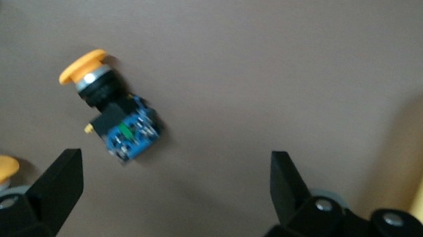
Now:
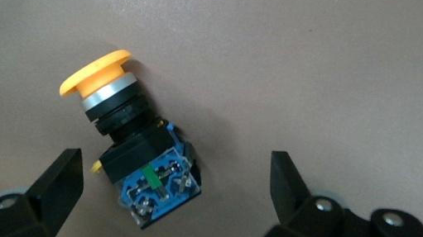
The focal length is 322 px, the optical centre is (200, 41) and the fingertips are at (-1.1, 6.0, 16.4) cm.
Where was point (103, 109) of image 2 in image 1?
[89, 90]
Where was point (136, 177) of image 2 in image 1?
[115, 132]
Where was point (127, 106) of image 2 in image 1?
[105, 86]
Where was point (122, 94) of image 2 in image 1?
[101, 79]
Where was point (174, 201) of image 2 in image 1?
[142, 146]
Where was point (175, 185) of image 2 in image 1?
[141, 135]
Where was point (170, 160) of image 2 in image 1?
[136, 118]
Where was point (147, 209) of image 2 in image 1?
[125, 152]
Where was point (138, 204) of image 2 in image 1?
[118, 149]
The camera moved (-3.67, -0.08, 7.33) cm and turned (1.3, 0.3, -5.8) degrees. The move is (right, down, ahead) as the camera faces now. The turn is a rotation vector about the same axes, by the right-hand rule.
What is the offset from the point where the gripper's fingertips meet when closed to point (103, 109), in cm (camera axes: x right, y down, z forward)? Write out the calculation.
Same point in image 1: (89, 90)
Lens distortion: small
Corrected for the turn = (89, 90) rotated by (-1.3, -0.3, 5.8) degrees = (82, 86)
Shift in y = 86 - 109 = -23 px
Pixels from centre = 86 - 41 = 45 px
Depth = (focal length * move down - pixels from centre * move ahead) / shift = (322 * (-0.08) - 45 * 7.33) / (-23) = (-25.76 - 329.85) / (-23) = -355.61 / (-23) = 15.5 cm
Right of the camera = (x - centre x) * depth / focal length = (103 - 200) * 15.5 / 322 = -4.7 cm
Down from the camera = (y - centre y) * depth / focal length = (109 - 41) * 15.5 / 322 = 3.3 cm
From the fingertips = (right, down, depth) - fingertips = (-4.7, 3.3, 15.5) - (-1.1, 6.0, 16.4) = (-3.6, -2.7, -0.9) cm
Is that point where the fingertips would close? no
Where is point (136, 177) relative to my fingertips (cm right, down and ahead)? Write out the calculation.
Same point in image 1: (115, 132)
Lens distortion: small
Corrected for the turn = (115, 132) rotated by (-1.3, -0.3, 5.8) degrees = (103, 131)
Shift in y = 131 - 177 = -46 px
Pixels from centre = 131 - 41 = 90 px
Depth = (focal length * move down - pixels from centre * move ahead) / shift = (322 * (-0.08) - 90 * 7.33) / (-46) = (-25.76 - 659.7) / (-46) = -685.46 / (-46) = 14.9 cm
Right of the camera = (x - centre x) * depth / focal length = (136 - 200) * 14.9 / 322 = -3.0 cm
Down from the camera = (y - centre y) * depth / focal length = (177 - 41) * 14.9 / 322 = 6.3 cm
From the fingertips = (right, down, depth) - fingertips = (-3.0, 6.3, 14.9) - (-1.1, 6.0, 16.4) = (-1.9, 0.3, -1.5) cm
Is that point where the fingertips would close? yes
